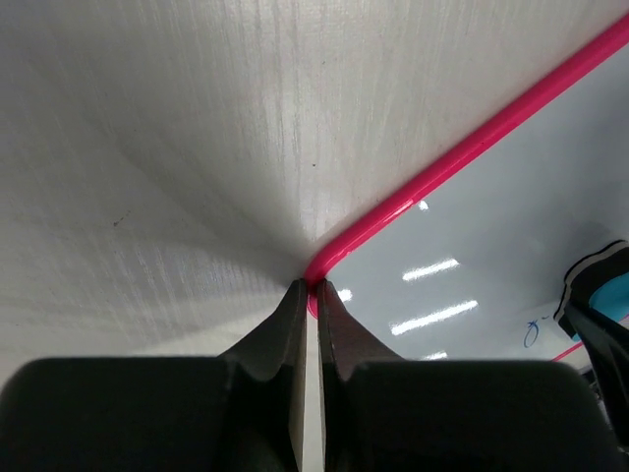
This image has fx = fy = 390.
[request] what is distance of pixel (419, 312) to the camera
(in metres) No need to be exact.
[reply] Depth: 0.19 m.
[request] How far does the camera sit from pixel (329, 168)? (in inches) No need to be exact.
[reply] Close to 5 in.
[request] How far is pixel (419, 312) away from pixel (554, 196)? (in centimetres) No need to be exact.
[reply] roughly 8 cm
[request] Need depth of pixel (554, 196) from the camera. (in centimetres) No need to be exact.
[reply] 17 cm, roughly.
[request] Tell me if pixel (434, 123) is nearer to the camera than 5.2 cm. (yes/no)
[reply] no
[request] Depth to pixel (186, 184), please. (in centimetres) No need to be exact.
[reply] Its depth is about 11 cm.
